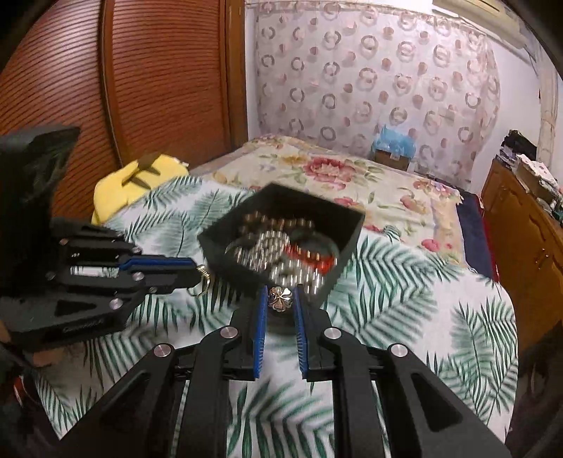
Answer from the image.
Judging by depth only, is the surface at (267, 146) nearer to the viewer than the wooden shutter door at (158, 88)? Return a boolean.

False

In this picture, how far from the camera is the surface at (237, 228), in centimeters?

24.8

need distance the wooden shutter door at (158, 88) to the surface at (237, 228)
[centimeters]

92.8

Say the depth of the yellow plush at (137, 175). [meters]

0.586

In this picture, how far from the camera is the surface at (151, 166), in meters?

0.615

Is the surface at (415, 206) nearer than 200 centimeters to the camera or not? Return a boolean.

True

